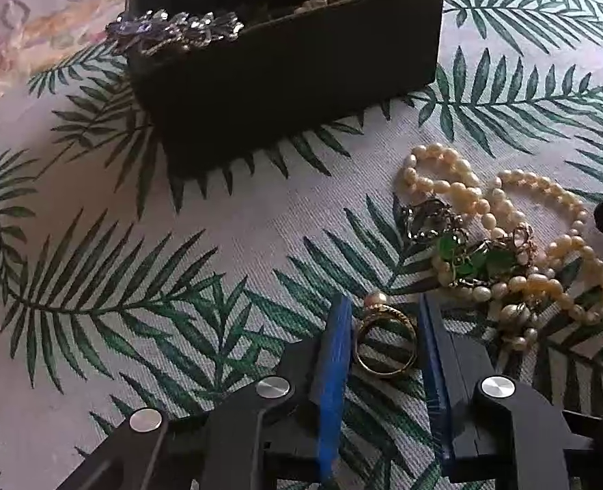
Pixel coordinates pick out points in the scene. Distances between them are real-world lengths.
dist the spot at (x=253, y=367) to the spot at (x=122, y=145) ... 13.2 cm
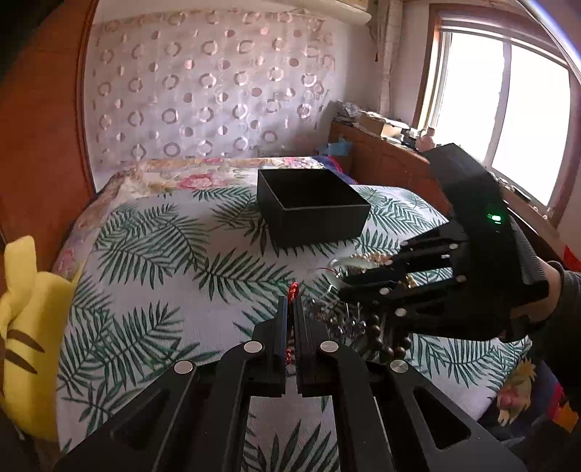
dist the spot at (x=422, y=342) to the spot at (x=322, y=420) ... 13.4 cm
